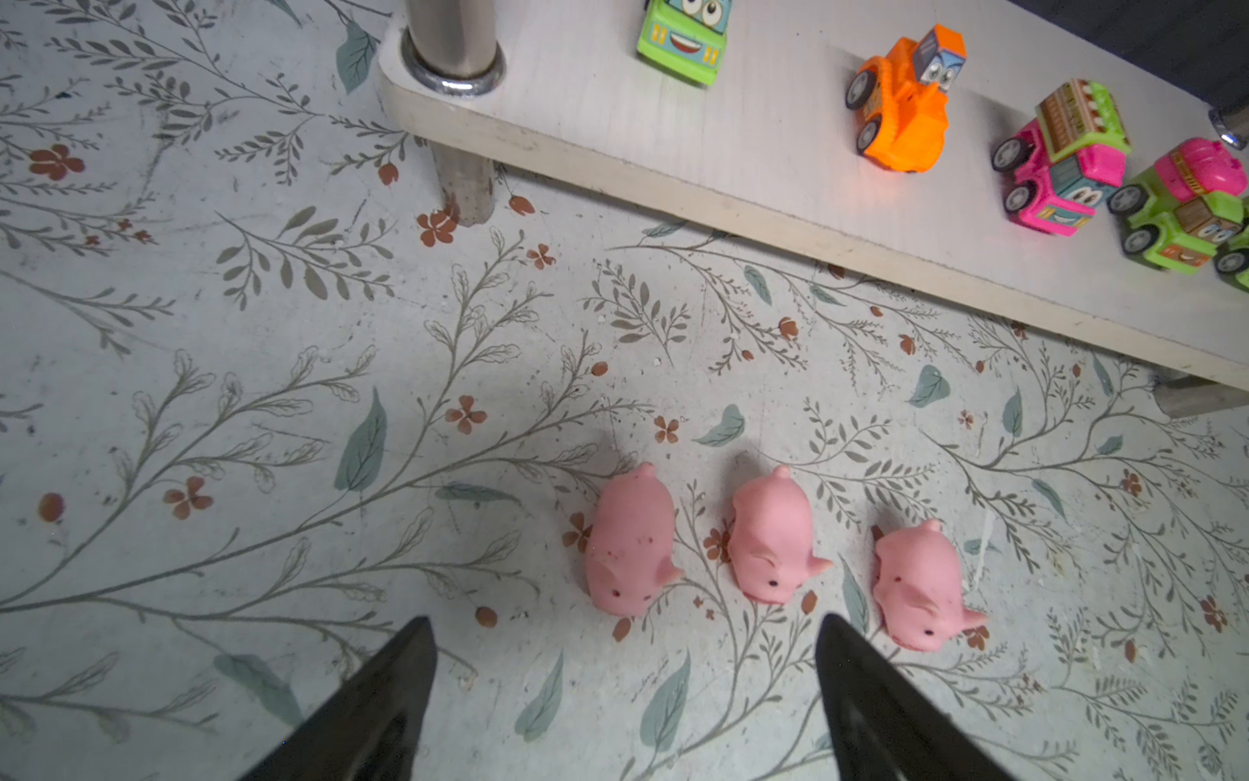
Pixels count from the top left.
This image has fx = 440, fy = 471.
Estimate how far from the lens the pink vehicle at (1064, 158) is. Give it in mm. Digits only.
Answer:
179
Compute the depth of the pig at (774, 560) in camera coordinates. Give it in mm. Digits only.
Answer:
160
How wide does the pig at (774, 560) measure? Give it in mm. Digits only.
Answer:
35
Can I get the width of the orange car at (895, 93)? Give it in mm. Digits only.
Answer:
37
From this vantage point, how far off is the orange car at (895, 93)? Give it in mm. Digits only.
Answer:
168
